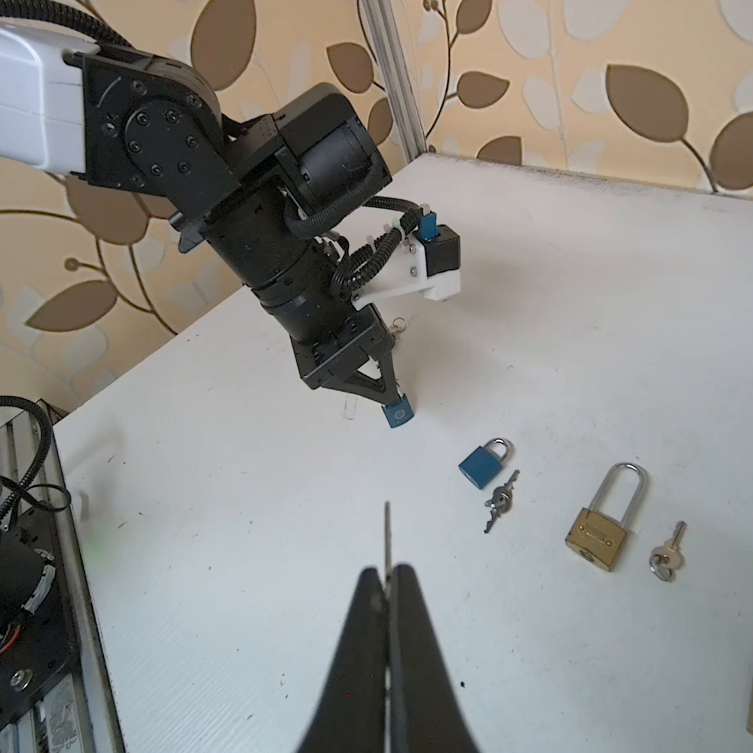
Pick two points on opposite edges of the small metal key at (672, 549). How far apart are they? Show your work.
Physical size ≈ 3.3 cm
Edge pixels: (656, 575), (684, 530)
Apparent size = √((684 - 656)² + (575 - 530)²) = 53 px
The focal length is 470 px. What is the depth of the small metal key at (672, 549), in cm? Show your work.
Depth = focal length × physical size / apparent size = 470 × 3.3 / 53 = 29.3 cm
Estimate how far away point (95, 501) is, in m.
0.49
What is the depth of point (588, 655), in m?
0.27
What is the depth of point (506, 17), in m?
0.63
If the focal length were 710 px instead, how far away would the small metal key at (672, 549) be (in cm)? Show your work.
Depth = focal length × physical size / apparent size = 710 × 3.3 / 53 = 44.2 cm
